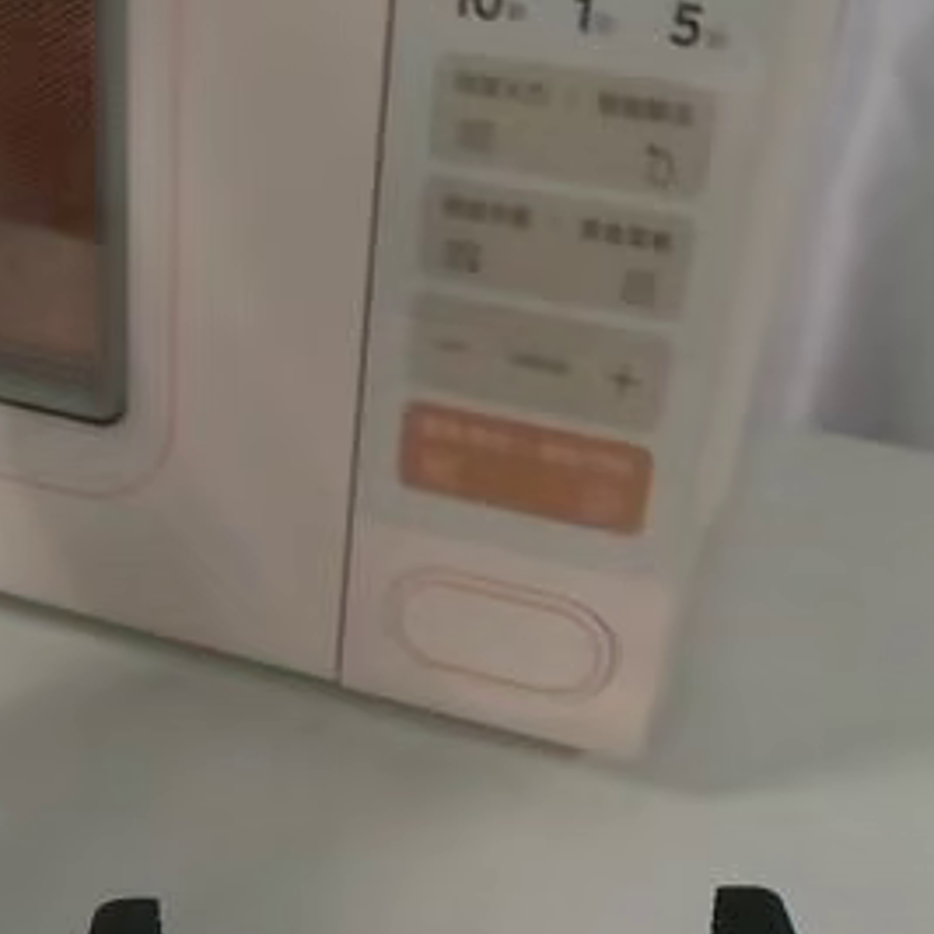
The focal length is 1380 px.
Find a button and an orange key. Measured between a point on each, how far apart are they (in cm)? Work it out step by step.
Button: at (505, 638), depth ~ 34.1 cm
Orange key: at (522, 473), depth ~ 32.0 cm
Difference across the image ~ 4.1 cm
Depth difference = 34.1 - 32.0 = 2.1 cm
Distance = sqrt(difference across the image**2 + depth difference**2) = sqrt(4.1**2 + 2.1**2) = 4.6 cm
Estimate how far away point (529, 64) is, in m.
0.28
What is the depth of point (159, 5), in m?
0.30
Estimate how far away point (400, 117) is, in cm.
29.3
